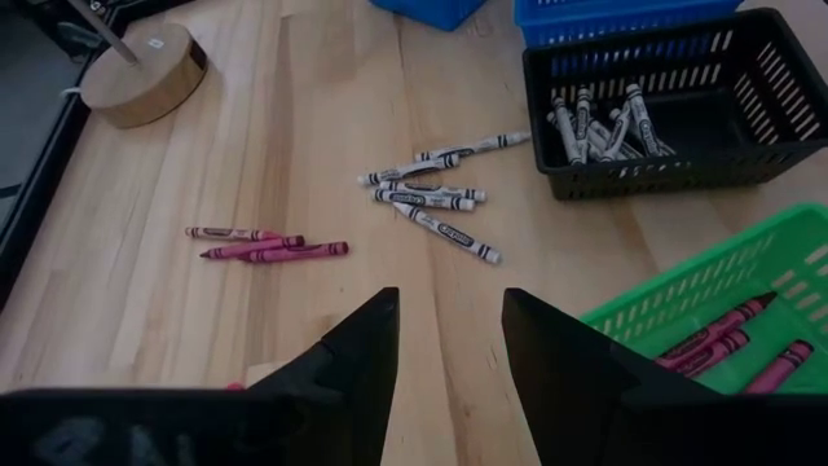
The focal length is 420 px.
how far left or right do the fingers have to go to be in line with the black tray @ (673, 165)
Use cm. Close to 13.5cm right.
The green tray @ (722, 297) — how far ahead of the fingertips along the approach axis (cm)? The green tray @ (722, 297) is 11.0cm ahead.
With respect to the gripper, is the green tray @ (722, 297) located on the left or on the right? Right.
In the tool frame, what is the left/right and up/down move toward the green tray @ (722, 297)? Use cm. Shift 15.9cm right and 5.5cm down.
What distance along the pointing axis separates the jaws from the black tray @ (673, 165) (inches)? Still 5.5in.
